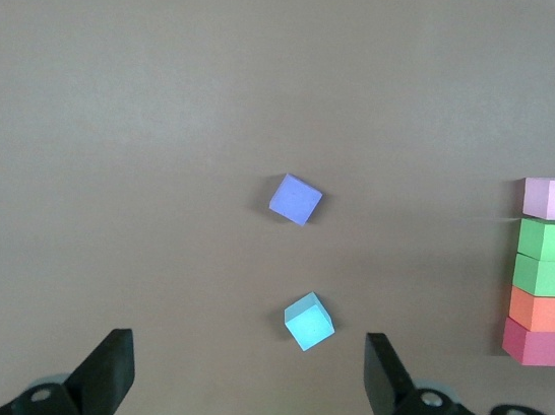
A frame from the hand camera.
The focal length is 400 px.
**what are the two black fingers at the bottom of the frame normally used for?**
Gripping and picking things up

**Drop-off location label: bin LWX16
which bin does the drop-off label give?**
The drop-off label gives bin LWX16.

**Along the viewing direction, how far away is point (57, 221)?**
approximately 678mm

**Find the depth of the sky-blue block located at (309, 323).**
approximately 648mm

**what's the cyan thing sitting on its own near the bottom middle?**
It's a cyan cube-shaped block.

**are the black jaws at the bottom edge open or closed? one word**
Open

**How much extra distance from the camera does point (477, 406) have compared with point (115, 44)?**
approximately 98mm

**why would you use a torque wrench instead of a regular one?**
It lets you tighten a fastener to a set torque so you don't over- or under-tighten it.

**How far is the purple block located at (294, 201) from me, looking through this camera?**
approximately 616mm

